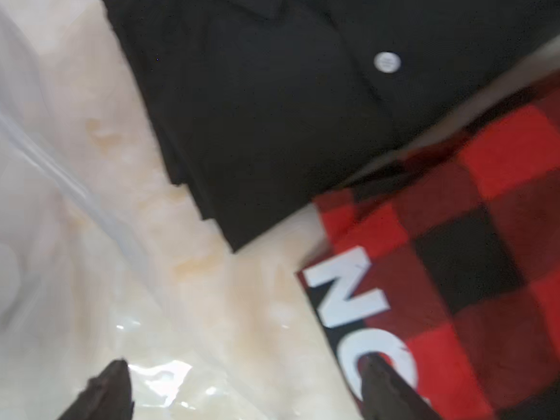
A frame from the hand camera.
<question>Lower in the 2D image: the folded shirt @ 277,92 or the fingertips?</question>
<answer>The fingertips.</answer>
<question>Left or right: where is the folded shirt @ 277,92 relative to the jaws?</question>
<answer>Right.</answer>
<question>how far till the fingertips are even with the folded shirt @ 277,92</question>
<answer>14.4 centimetres.</answer>
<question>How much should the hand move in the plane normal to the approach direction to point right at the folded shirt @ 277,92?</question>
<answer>Right by 2.1 centimetres, up by 5.5 centimetres.</answer>
